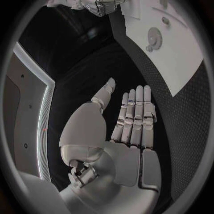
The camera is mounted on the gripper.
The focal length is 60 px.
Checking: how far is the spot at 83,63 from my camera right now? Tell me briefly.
It's about 1.196 m away.
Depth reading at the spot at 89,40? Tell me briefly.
It's about 0.965 m away.
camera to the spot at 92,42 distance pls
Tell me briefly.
1.015 m, roughly.
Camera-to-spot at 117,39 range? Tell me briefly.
Around 0.402 m.
